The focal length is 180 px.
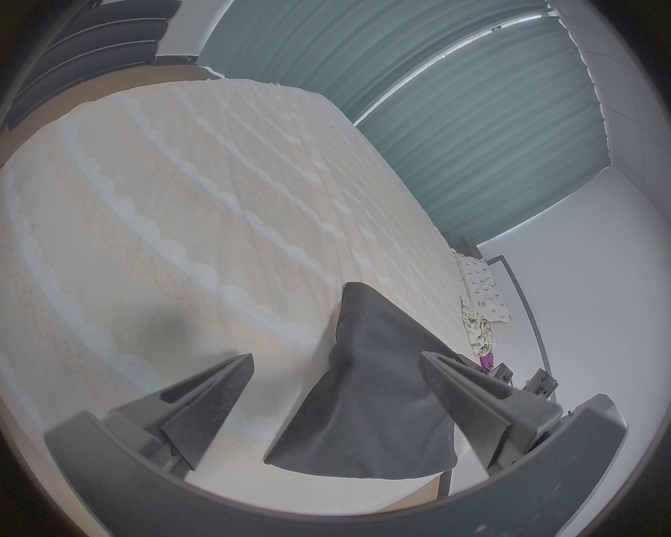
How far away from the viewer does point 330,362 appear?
142mm

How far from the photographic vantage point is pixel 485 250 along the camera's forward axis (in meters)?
1.622

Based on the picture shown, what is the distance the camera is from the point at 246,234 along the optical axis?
5.95 inches

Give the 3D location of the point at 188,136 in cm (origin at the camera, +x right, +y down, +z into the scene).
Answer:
(-15.9, -14.5, 13.4)

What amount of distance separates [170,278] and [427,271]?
0.605 m

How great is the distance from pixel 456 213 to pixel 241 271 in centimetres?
200.1

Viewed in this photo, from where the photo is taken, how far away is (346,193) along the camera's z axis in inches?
13.44

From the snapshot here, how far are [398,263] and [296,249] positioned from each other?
265 millimetres

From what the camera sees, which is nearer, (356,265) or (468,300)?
(356,265)

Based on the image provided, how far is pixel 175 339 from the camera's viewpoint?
83 mm

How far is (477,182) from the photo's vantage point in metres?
1.276

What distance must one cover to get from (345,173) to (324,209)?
0.650 ft

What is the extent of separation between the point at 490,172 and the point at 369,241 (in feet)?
5.775

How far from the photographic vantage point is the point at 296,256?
0.184 metres

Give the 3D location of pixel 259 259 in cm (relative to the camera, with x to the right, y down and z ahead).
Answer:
(-6.5, -0.9, 15.1)

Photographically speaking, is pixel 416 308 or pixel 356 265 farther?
pixel 416 308

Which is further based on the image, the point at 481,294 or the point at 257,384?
the point at 481,294

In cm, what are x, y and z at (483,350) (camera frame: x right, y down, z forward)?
(71.0, 38.8, 66.9)

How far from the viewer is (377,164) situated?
77.9 centimetres

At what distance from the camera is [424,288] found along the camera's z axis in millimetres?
450

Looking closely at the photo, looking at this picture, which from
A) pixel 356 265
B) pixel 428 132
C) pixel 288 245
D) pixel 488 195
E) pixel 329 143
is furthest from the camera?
pixel 488 195

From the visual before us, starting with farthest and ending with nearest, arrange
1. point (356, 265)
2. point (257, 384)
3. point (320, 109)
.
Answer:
point (320, 109)
point (356, 265)
point (257, 384)

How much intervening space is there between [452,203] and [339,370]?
1905mm
